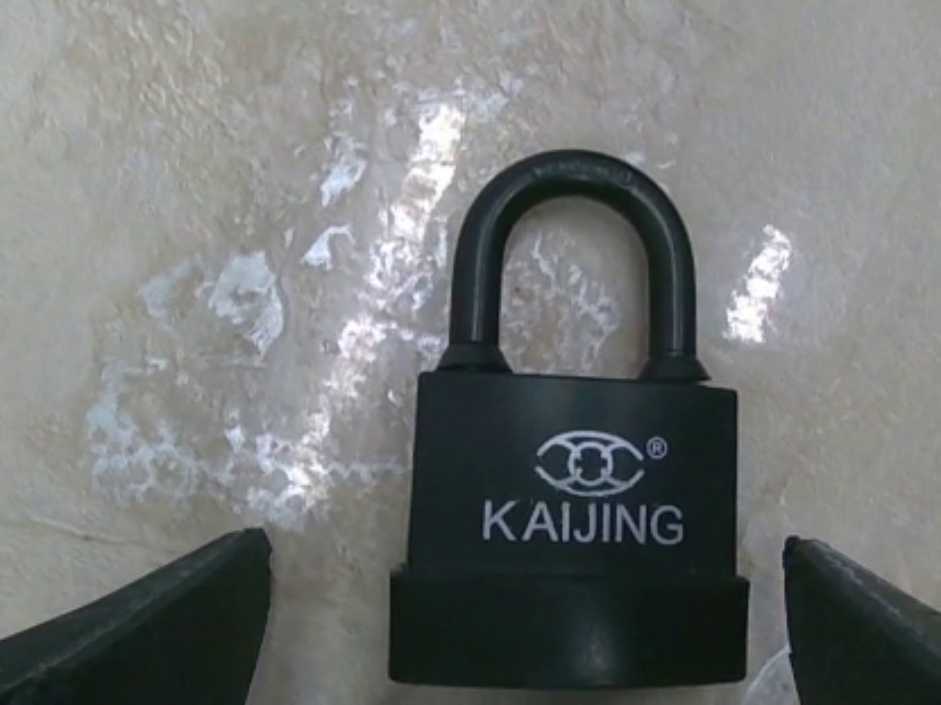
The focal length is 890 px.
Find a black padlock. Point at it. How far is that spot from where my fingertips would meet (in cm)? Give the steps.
Where the fingertips would meet: pixel (523, 559), depth ≈ 14.8 cm
Black padlock: pixel (570, 540), depth ≈ 13.4 cm
Forward = object depth - fingertip depth = 13.4 - 14.8 = -1.4 cm
Right of the fingertips ≈ 0.8 cm
Down from the fingertips ≈ -0.5 cm
Distance = √(forward² + right² + down²) = √((-1.4)² + 0.8² + (-0.5)²) = 1.7 cm
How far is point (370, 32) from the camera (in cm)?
15.9
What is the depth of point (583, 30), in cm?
16.5
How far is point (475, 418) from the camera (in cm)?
13.6
